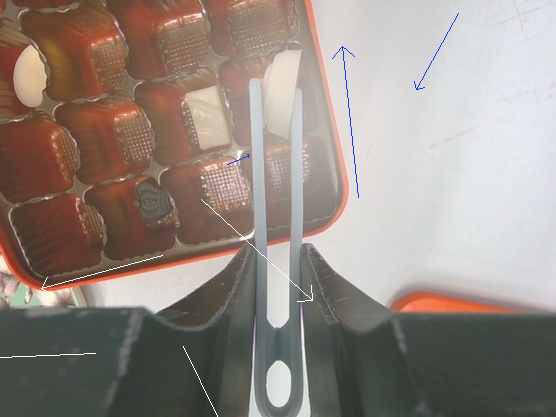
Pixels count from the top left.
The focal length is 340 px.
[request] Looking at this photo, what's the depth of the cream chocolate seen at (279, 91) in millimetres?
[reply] 148
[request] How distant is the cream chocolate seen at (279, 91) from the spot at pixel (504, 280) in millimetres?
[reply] 198
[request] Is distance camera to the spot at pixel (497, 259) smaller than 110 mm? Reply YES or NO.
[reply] NO.
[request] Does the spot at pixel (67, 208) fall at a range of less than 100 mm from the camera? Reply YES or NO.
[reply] NO.
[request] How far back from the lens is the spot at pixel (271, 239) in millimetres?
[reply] 168
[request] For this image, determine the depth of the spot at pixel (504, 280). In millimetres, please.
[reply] 228
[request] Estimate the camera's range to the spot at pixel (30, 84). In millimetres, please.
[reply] 191
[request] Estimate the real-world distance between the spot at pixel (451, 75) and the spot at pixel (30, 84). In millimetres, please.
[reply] 245
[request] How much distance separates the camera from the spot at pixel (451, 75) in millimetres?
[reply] 200
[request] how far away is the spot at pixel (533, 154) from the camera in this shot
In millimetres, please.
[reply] 209
